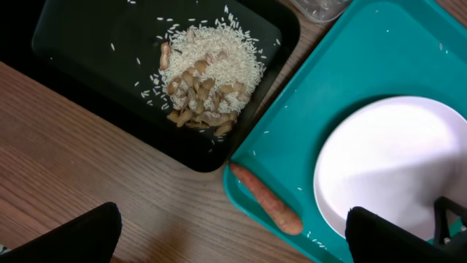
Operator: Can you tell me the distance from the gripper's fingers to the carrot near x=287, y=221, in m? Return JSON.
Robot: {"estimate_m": 0.207}
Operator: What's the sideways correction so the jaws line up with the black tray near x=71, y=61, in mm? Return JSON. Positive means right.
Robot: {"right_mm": -187}
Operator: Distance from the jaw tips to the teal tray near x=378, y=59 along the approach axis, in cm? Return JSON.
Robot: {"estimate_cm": 19.9}
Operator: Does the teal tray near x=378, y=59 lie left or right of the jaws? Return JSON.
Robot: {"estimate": "right"}
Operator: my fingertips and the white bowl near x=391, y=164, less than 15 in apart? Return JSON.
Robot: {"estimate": true}
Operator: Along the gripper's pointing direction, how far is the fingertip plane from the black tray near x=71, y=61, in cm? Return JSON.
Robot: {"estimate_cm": 20.7}
